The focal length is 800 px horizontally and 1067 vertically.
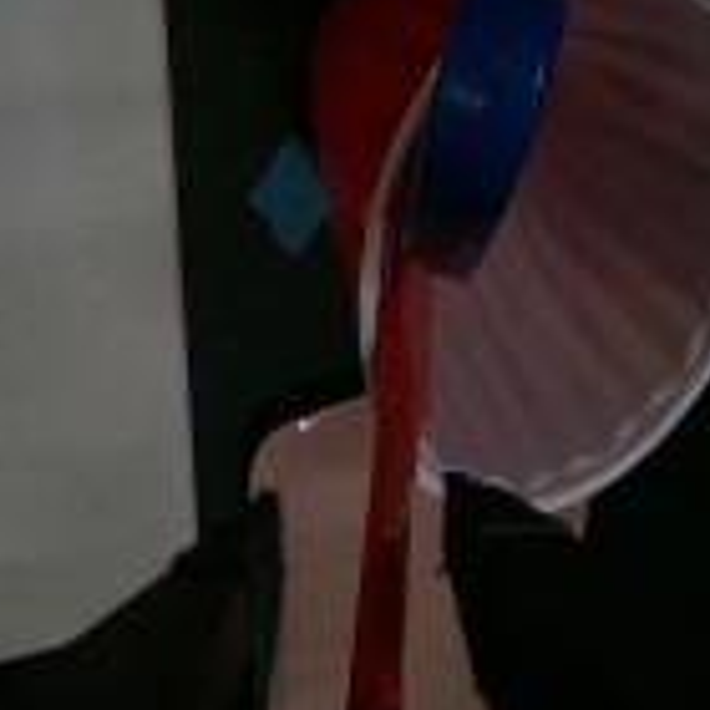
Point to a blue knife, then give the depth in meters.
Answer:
[499,103], 0.123 meters

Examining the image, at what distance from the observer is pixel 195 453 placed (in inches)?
11.75

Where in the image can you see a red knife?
(408, 398)

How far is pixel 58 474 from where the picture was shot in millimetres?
282

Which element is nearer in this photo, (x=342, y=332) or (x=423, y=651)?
(x=342, y=332)

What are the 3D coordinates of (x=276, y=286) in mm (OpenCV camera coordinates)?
(-28, -18, 285)

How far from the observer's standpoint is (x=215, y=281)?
0.275 m

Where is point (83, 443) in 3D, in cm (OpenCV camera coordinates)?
(-9.8, 2.4, 28.1)

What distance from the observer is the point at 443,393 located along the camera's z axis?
0.220 m

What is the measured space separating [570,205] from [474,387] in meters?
0.053

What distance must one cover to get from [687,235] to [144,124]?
0.522ft

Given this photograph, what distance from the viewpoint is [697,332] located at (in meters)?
0.206

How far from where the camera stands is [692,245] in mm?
208

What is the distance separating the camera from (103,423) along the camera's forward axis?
0.922 ft

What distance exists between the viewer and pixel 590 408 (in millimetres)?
220

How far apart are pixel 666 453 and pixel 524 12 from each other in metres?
0.304

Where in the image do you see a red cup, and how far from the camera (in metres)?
(621,235), 0.227 metres

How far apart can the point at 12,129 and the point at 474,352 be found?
14.5 cm

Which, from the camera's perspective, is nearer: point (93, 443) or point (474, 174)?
point (474, 174)

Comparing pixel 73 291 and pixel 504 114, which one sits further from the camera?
pixel 73 291
